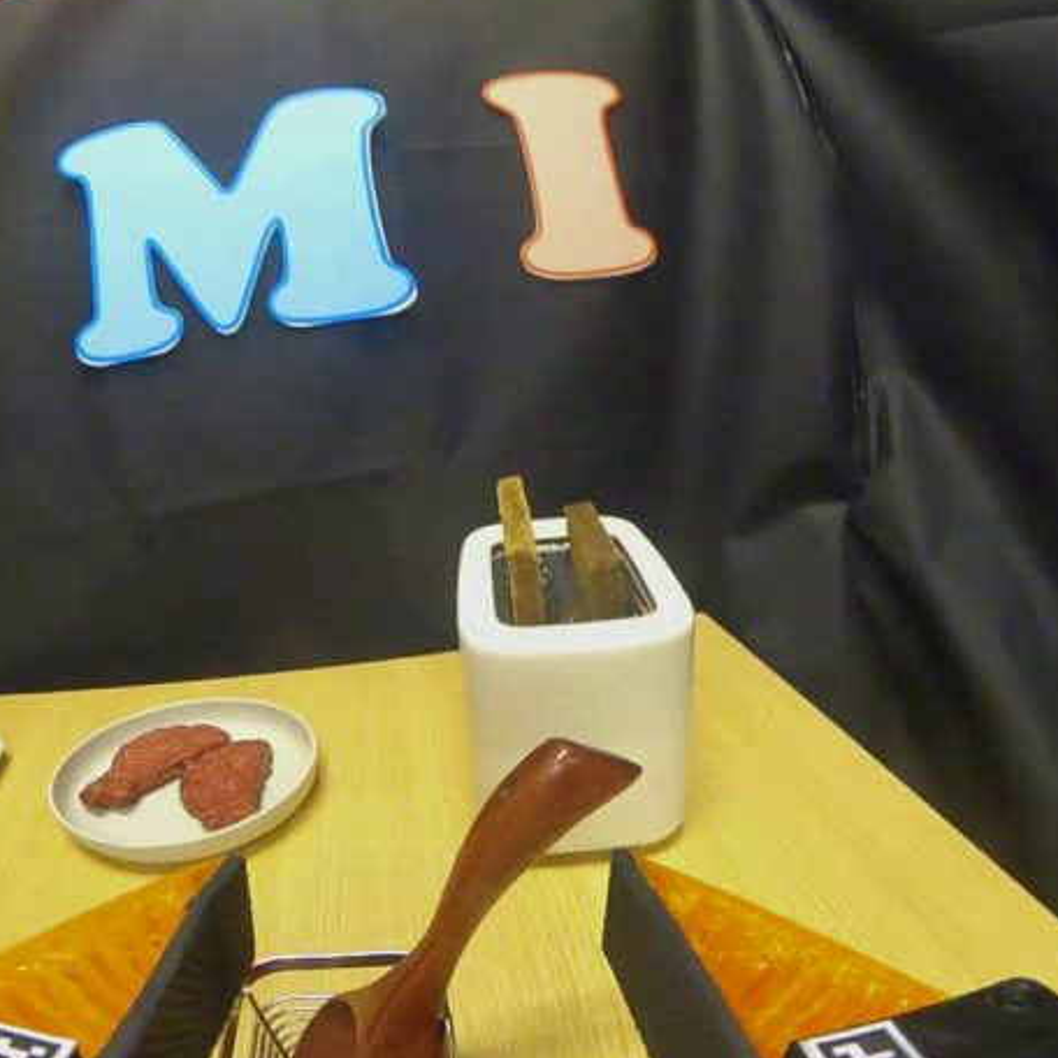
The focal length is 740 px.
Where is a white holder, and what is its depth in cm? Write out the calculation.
Pixel: (583, 685)
Edge pixels: (467, 693), (689, 678)
Apparent size = √((689 - 467)² + (693 - 678)²) = 223 px
True size ≈ 11.6 cm
Depth = focal length × true size / apparent size = 740 × 11.6 / 223 = 38.5 cm
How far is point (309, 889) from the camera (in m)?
0.394
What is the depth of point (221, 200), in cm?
64.8
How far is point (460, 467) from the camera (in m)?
0.768
